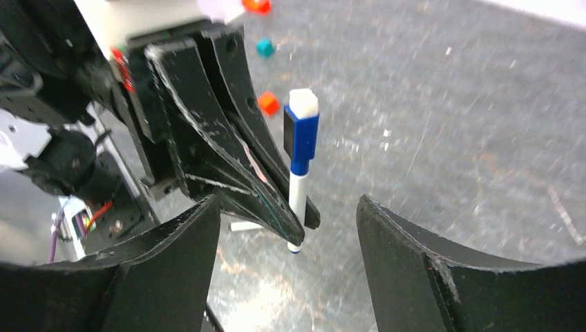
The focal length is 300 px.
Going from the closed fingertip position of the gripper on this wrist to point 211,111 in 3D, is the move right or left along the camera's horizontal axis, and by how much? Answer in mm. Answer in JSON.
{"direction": "left", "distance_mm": 39}

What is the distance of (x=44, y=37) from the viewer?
0.568 ft

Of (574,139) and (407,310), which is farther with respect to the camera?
(574,139)

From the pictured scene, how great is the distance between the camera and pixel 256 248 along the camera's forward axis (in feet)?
1.34

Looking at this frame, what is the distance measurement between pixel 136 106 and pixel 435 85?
46.6 cm

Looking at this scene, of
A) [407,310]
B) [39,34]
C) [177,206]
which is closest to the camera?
[407,310]

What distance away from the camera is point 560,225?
1.111ft

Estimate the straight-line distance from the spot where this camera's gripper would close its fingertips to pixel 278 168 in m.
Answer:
0.03

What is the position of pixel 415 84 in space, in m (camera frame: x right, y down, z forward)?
(0.205, -0.137, 0.492)

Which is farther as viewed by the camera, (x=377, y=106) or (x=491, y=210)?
(x=377, y=106)

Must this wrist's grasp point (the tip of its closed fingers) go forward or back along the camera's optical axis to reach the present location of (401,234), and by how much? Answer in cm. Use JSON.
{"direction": "back", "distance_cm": 5.6}

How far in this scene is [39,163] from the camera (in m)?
0.38

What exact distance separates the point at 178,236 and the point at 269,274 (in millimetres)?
317

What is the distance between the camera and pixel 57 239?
19.18 inches

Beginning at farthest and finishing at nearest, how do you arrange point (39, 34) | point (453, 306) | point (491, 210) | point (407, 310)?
point (491, 210), point (39, 34), point (407, 310), point (453, 306)

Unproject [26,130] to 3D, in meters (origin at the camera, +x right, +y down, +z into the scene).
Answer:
(-0.339, -0.047, 0.379)

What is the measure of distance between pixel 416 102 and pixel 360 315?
1.064 ft

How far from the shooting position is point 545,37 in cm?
47.9

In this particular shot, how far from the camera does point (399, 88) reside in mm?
495

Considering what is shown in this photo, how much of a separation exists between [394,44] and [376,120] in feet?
0.59

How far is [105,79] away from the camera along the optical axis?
184mm

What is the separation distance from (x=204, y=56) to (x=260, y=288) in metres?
0.31

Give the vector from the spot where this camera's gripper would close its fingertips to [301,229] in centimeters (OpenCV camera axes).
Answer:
(0.7, 1.8, 1.6)

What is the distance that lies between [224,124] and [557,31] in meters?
0.60

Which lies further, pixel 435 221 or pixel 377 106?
pixel 377 106

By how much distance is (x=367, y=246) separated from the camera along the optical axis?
0.13m

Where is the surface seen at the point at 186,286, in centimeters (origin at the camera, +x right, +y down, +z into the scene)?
(-3.5, 3.9, 9.8)
